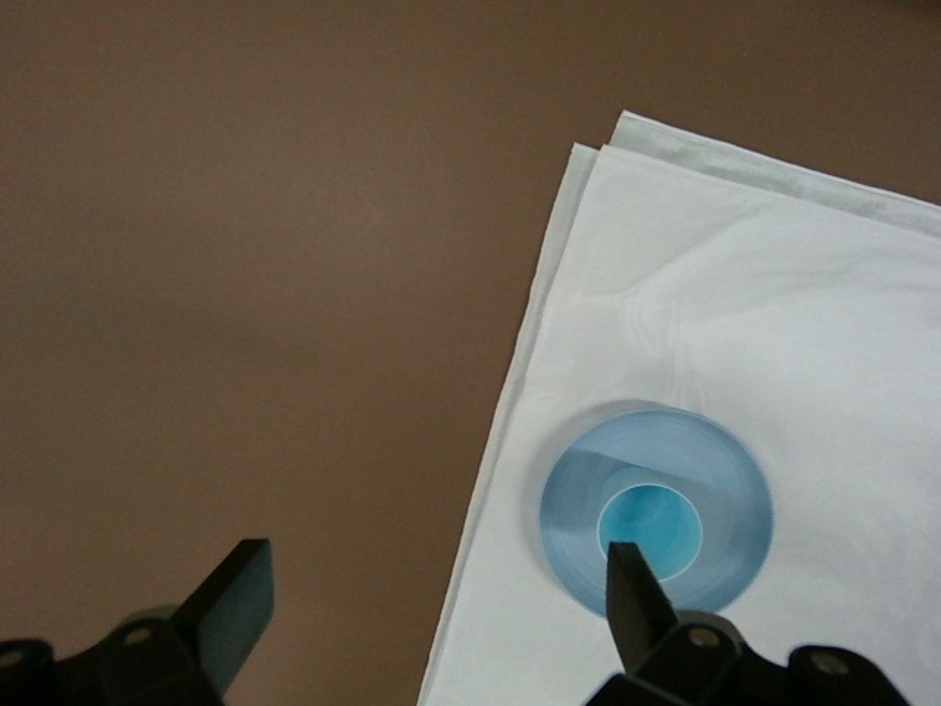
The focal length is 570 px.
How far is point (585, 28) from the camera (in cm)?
47.3
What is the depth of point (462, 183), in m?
0.496
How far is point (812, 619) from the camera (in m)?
0.504
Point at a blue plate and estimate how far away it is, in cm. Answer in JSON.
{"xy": [735, 478], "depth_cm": 49.0}
